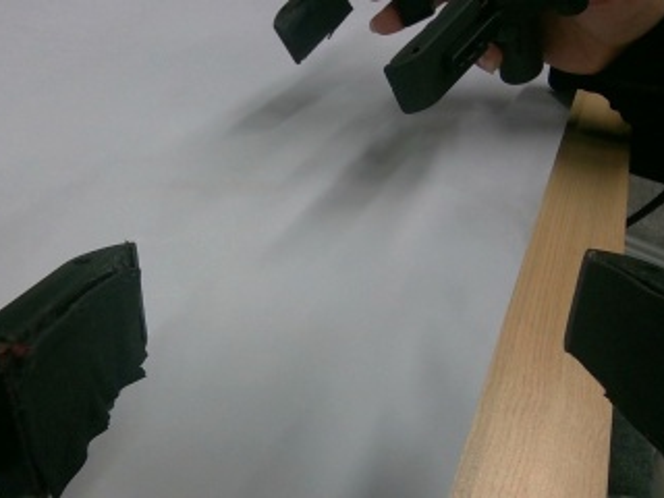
is the camera less than 20 cm away from the spot at pixel x=173, y=374
(Y/N)
Y
Say the depth of the spot at pixel x=216, y=418. Answer in centimetres. Roughly is fine. Number only.
14
At what distance from the camera does the spot at pixel x=345, y=413 appear? Answer in centimetres. Roughly is fine. Number only.
14
Check: the spot at pixel x=293, y=167 nearer than 10 cm to camera? (Y/N)
N
At what distance from the camera does the spot at pixel x=536, y=187 appear? Answer in centimetres. Roughly is fine. Number only.
24
Quick one: depth of the spot at pixel x=25, y=274? Answer in centimetres. Roughly is fine. Number only.
17
Check whether the distance from the camera to the spot at pixel x=577, y=434 exceeds 9 cm. (Y/N)
Y
distance from the spot at pixel x=25, y=274 to the spot at pixel x=293, y=167? Answer in centimetres. Roughly is fine. Number only.
13
